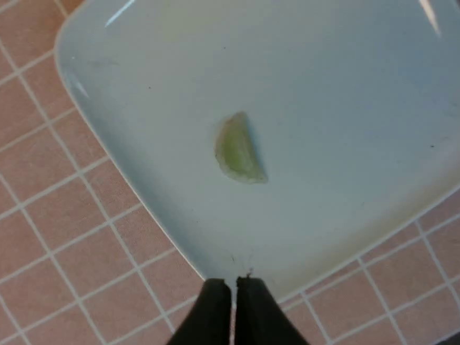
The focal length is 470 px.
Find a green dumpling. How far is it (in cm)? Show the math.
Location: (234, 148)
Edge pixels: (225, 120), (246, 183)
Span in pixels = sqrt((246 - 225)**2 + (183 - 120)**2) = 66 px
True span ~ 4.5 cm
Distance from the camera = focal length * true span / span in pixels = 470 * 4.5 / 66 = 32.0 cm
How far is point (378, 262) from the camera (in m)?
0.341
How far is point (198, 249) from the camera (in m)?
0.326
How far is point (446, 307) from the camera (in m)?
0.348
